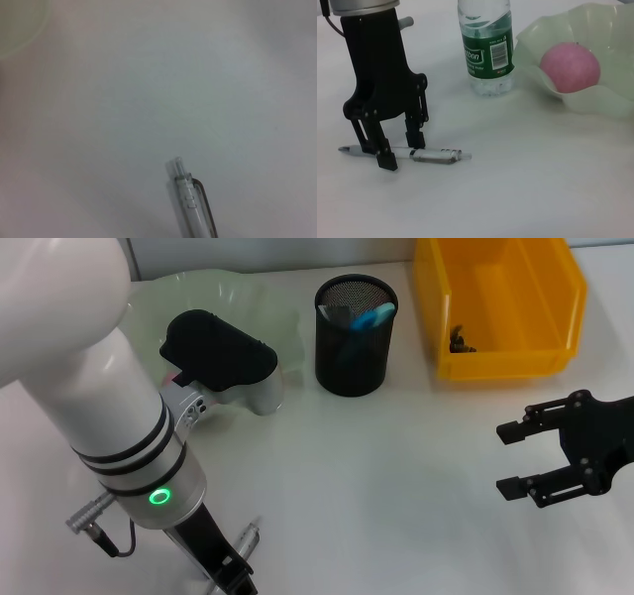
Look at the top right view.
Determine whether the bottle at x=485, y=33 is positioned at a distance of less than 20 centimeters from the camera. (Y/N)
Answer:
N.
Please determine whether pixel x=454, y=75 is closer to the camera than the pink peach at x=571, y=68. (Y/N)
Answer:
N.
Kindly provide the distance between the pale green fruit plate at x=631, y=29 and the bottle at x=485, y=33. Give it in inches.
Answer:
7.9 inches.
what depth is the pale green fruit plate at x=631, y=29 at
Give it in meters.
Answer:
0.501 meters.
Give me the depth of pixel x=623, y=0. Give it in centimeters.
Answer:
66.6 centimeters.
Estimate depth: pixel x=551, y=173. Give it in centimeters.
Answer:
36.9 centimeters.
